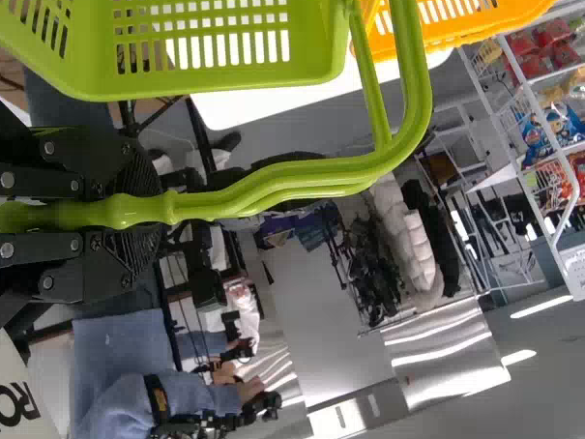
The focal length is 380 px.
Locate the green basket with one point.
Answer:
(204, 82)

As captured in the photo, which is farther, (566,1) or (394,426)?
(394,426)

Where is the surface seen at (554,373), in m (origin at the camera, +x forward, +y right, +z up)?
(4.039, 2.787, -1.643)

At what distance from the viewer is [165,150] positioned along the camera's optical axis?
2331mm

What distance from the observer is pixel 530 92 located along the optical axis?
1.328 metres

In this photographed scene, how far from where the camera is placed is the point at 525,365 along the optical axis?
4.529m

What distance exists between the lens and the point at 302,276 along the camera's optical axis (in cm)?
496.8

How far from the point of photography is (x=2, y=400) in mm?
238

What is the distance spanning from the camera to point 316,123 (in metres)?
2.686

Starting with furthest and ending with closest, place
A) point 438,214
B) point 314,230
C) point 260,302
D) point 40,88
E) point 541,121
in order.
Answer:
point 314,230 > point 260,302 > point 438,214 > point 541,121 > point 40,88

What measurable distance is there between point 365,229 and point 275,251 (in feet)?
6.933

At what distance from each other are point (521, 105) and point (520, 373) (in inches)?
155.39

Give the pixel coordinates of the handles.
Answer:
[300,176]

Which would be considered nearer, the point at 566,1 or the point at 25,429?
the point at 25,429

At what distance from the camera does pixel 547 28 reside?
1.515 m

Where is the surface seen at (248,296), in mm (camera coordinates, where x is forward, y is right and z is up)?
(2052, -234, -414)

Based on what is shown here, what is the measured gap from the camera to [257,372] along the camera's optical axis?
142.47 inches

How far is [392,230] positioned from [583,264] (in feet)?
6.314

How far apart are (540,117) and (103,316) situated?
1.531m
